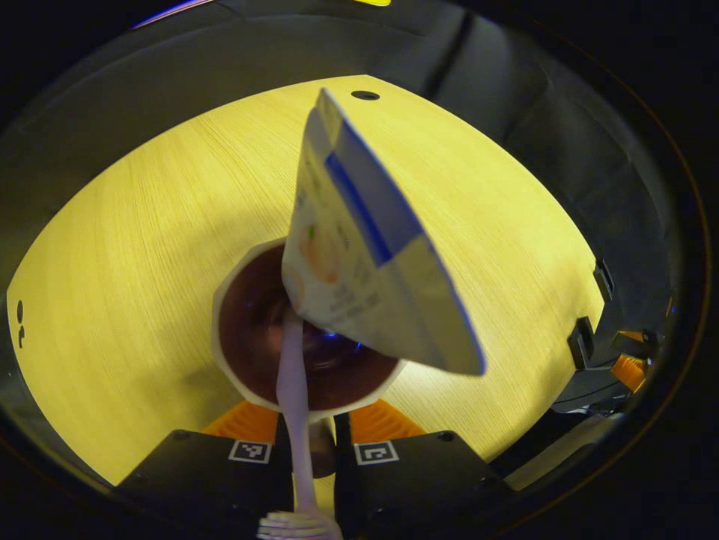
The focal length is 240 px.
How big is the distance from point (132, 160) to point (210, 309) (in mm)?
328

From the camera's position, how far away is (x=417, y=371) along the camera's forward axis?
20.0 centimetres

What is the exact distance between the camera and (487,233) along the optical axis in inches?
10.94

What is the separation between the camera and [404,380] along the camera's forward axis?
194mm

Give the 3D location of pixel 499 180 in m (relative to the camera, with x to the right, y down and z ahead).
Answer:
(0.245, -0.169, 0.332)

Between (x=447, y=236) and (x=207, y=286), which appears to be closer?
(x=207, y=286)

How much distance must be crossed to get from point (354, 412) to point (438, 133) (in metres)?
0.46

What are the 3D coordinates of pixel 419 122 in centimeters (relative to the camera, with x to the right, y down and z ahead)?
(12.3, -29.8, 34.9)

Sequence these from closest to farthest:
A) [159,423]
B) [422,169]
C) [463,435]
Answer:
[159,423] < [463,435] < [422,169]

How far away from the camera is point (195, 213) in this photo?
0.691 feet

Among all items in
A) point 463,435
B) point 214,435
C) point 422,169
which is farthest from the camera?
point 422,169

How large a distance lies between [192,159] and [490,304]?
42.9 centimetres

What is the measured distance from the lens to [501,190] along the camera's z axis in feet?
1.06

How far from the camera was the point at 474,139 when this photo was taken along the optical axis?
37.1cm

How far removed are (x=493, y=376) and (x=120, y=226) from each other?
0.49 m

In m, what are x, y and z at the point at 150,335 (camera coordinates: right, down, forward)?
(-0.196, 0.073, 0.157)

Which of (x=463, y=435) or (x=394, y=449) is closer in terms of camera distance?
(x=394, y=449)

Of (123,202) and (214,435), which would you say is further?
(123,202)

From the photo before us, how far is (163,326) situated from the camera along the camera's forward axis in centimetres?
16.4

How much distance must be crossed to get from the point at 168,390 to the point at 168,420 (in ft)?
0.13

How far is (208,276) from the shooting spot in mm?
192

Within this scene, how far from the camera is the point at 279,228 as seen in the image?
224mm

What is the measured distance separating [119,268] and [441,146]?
0.49 metres
